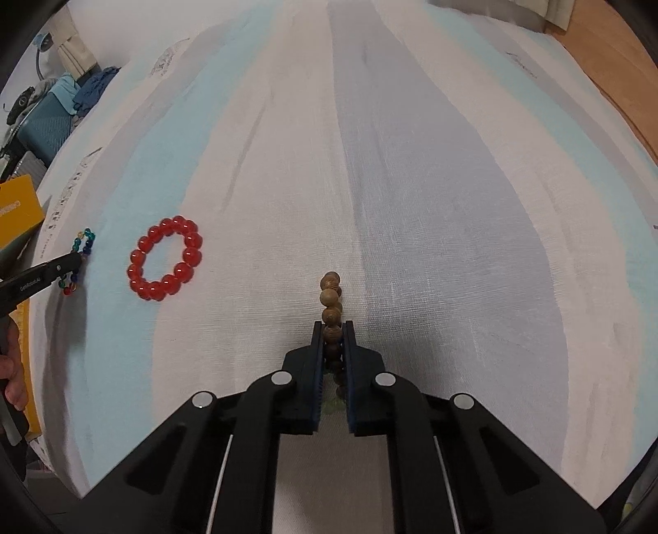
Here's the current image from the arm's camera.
- Range to the spot at pixel (x=374, y=290)? I need it in cm.
- That's 14.8 cm.
- Which is nearer to the camera, would you say: the spot at pixel (x=158, y=394) or the spot at pixel (x=464, y=93)?
- Going with the spot at pixel (x=158, y=394).
- The spot at pixel (x=335, y=252) and the spot at pixel (x=249, y=101): which of them is farther from the lens?
- Probably the spot at pixel (x=249, y=101).
- What depth does the camera see the spot at pixel (x=423, y=252) at? I need it in cm.
- Its depth is about 15.6 cm.
- distance from the spot at pixel (x=474, y=351) to the spot at pixel (x=158, y=394)? I need it in cm.
- 20.9 cm or so.
- how far away is the spot at pixel (x=474, y=351) from the camera in this shot
I need it in cm.
- Estimated at 12.9 cm.
- Let me check the distance from the spot at pixel (x=335, y=252) to the spot at pixel (x=423, y=252). I need it in cm.
- They're about 5.6 cm apart.
